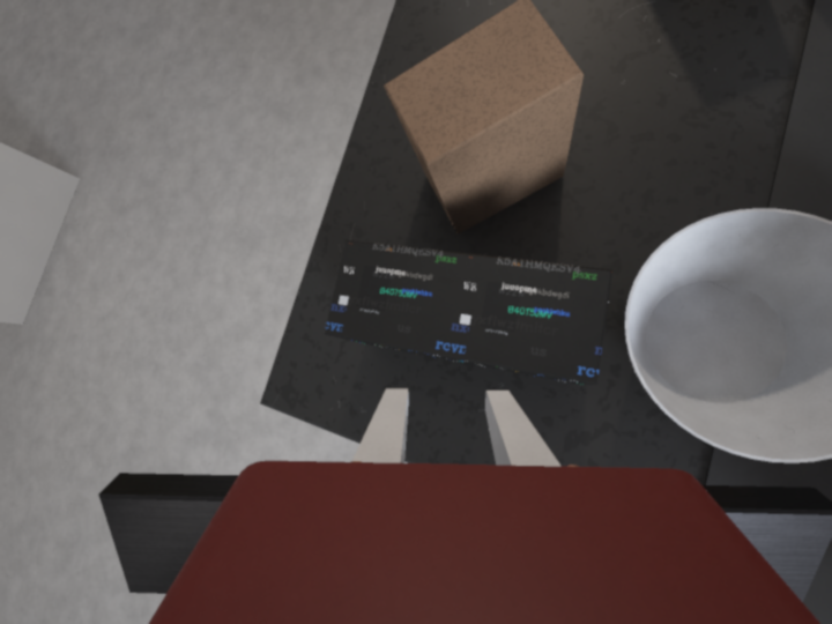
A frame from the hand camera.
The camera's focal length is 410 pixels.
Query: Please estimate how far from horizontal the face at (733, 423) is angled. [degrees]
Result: About 64 deg
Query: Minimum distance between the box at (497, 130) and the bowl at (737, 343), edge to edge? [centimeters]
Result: About 6.2 cm
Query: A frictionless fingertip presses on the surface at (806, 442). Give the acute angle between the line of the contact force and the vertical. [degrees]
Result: About 73 deg
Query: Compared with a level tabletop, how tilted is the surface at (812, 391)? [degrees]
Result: About 64 deg
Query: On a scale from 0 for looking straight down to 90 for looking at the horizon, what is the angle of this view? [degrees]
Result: About 17 deg
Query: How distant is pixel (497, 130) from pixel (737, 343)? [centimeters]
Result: About 14.2 cm
